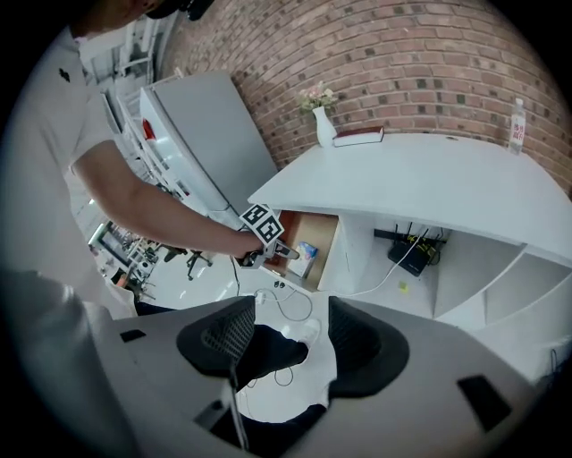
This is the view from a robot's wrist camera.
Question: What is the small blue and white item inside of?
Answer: It is inside the open drawer of the white desk.

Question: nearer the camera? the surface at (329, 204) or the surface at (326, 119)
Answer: The surface at (329, 204).

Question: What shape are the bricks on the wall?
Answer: Rectangular

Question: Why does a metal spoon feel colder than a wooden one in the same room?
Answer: Metal conducts heat away from your hand faster than wood does.

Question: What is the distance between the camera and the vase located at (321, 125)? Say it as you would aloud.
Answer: Twenty-four inches.

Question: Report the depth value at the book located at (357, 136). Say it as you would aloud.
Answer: Twenty inches.

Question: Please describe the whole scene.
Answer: A person in a white top is reaching towards an open drawer in a white desk that stands against a brick wall. A vase of flowers, a flat book-like item and a clear bottle are on the desk, and a tall grey cabinet or fridge stands beside it. Cables run across the pale floor, and the black gripper fingers are at the bottom of the view.

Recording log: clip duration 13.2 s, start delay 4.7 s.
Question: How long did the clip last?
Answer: 13.2 s

